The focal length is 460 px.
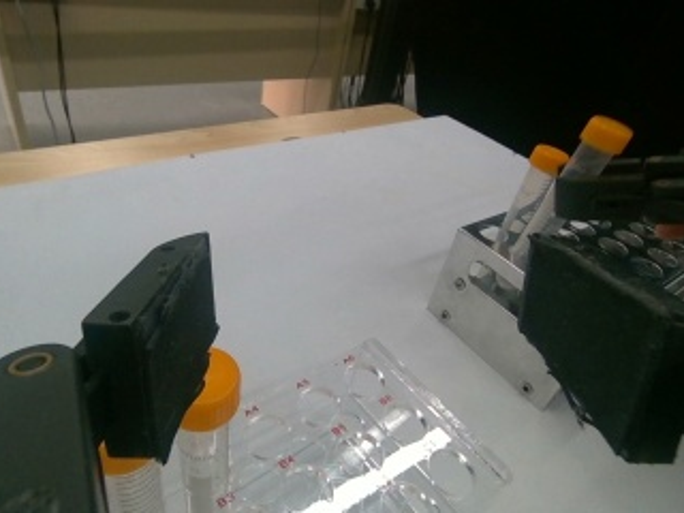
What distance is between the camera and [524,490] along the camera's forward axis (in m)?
0.244

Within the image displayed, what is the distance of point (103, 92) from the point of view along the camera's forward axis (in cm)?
214.5

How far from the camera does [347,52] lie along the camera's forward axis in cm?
180.6

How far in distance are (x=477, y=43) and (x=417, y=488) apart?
139.8cm

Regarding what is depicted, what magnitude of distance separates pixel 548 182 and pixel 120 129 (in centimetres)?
197.0

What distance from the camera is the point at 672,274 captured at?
300 millimetres

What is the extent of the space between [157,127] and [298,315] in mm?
1909

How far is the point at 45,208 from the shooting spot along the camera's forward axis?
1.153 ft

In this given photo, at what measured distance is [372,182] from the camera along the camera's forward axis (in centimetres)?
48.4

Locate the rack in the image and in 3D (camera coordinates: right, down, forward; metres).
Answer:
[488,298], at (0.092, 0.026, 0.297)

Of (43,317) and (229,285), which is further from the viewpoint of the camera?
(229,285)

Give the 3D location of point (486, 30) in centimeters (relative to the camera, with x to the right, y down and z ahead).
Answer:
(39.8, -62.5, 129.5)

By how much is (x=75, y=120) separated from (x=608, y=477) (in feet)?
7.090

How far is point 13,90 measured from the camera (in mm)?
1299

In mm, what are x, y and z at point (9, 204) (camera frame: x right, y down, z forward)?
(-261, -41, 348)

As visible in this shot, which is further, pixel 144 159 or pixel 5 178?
pixel 144 159

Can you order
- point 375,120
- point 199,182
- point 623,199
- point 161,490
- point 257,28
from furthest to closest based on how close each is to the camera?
1. point 257,28
2. point 375,120
3. point 199,182
4. point 623,199
5. point 161,490

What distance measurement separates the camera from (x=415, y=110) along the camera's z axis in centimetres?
163.4
